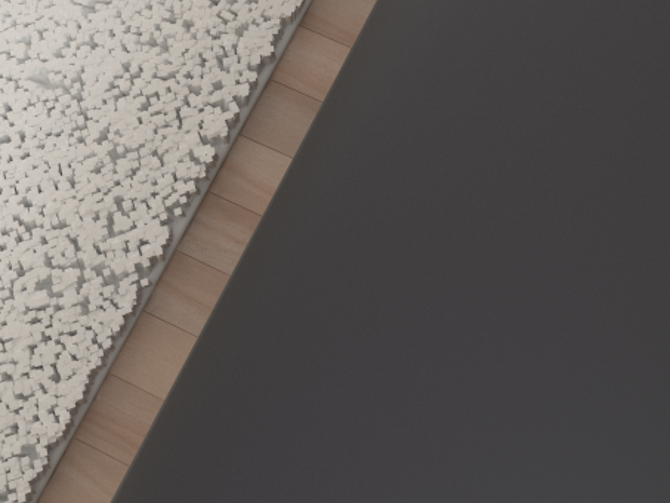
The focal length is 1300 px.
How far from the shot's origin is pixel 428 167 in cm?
115

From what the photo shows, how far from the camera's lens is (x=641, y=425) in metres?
1.08

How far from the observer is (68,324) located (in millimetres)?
1586

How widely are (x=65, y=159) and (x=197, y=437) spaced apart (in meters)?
0.65

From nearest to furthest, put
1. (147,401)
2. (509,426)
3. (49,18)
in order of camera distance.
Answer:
(509,426) → (147,401) → (49,18)

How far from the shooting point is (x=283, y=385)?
3.63ft

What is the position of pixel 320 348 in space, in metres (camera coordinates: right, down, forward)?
(-0.01, 0.08, 1.11)

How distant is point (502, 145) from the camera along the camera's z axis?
3.77ft

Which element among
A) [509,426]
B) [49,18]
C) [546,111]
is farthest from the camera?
[49,18]

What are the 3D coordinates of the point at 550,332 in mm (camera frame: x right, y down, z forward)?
(181, 67, 1101)

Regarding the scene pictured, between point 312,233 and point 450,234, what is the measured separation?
12cm

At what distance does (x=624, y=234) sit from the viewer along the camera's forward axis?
1.12 metres

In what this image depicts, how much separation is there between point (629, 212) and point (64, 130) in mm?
809

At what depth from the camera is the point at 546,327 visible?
1.10 m

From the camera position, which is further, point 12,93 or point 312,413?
point 12,93

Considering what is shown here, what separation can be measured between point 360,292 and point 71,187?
2.10ft

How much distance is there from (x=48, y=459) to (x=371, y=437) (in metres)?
0.60

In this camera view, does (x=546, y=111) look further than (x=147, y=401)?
No

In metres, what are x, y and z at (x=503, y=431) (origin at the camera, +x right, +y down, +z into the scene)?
(0.14, 0.15, 1.08)

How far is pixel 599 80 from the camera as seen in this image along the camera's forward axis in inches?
45.6

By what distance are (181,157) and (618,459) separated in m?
0.76

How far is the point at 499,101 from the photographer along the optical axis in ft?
3.81
